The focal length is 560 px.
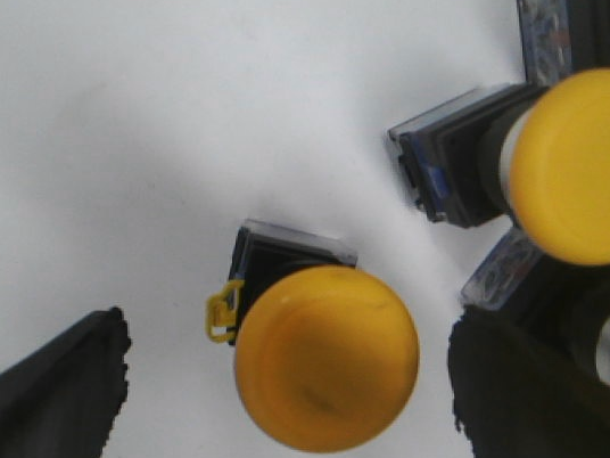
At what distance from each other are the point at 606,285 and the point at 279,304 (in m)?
0.089

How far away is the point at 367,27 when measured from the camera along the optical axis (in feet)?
0.572

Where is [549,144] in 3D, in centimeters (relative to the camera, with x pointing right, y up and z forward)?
(4.7, 1.6, 10.9)

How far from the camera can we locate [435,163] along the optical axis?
0.499 feet

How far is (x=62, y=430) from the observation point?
8.7 centimetres

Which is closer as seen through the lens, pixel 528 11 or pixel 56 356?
pixel 56 356

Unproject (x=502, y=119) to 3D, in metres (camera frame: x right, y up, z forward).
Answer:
(0.047, 0.026, 0.133)

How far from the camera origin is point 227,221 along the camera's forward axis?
0.177 m

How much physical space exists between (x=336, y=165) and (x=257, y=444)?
0.098m

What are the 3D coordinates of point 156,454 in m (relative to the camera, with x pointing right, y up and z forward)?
(-0.049, -0.074, 0.185)

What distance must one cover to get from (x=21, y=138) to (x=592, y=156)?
0.149 m

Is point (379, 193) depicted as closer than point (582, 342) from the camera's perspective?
No

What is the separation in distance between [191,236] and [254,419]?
0.250 ft

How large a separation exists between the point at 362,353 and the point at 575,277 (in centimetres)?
8.0

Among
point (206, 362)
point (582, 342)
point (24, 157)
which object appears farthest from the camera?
point (206, 362)

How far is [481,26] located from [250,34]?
0.244 ft

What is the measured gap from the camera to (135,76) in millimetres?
165

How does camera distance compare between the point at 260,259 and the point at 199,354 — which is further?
the point at 199,354

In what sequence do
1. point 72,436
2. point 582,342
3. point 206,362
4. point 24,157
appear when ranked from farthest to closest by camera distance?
1. point 206,362
2. point 24,157
3. point 582,342
4. point 72,436

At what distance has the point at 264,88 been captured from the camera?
172 millimetres

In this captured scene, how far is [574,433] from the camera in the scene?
0.254 ft

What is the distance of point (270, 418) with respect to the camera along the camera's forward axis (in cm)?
11.2

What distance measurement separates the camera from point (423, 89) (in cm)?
18.1
